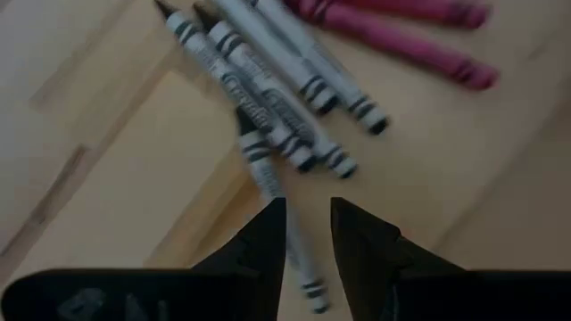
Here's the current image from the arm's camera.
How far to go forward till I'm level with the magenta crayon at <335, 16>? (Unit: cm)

Something like 3 cm.

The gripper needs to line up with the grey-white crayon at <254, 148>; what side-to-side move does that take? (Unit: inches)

About 1 in to the left.

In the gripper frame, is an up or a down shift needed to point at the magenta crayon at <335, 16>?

It's up.

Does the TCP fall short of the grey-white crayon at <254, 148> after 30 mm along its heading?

No.

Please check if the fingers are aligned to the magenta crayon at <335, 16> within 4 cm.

No.

